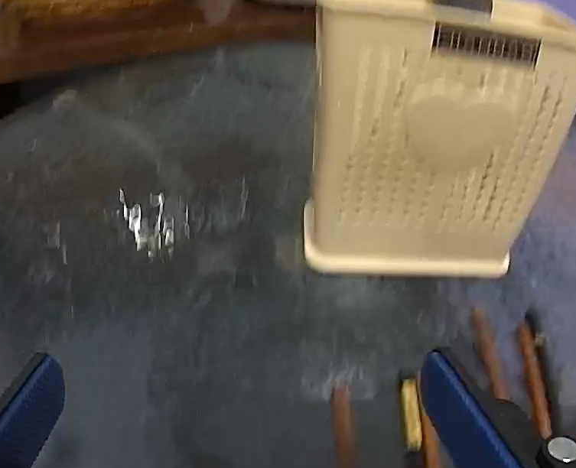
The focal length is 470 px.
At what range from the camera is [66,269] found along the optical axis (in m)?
0.266

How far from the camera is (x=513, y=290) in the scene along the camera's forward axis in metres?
0.274

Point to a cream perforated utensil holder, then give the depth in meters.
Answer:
(435, 135), 0.214 meters

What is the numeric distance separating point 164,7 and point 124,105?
0.341 meters

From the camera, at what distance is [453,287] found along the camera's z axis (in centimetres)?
27.4

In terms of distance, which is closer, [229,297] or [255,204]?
[229,297]

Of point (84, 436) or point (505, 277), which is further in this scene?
point (505, 277)

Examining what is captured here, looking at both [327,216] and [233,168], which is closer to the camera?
[327,216]

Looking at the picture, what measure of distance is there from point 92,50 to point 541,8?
0.570m

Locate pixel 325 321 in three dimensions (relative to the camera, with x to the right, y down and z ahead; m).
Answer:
(0.021, 0.047, 0.251)

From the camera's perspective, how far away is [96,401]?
0.203 meters

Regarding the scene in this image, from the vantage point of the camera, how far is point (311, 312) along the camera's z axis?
0.837ft

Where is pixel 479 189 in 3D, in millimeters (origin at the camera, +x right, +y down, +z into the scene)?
(104, -23, 238)

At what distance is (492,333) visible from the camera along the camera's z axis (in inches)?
9.78

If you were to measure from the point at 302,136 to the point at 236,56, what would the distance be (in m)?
0.208

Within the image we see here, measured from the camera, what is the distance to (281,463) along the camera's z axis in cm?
19.0

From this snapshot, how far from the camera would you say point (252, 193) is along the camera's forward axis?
33.4cm

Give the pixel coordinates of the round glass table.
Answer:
(108, 242)

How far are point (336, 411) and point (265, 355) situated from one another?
0.155ft
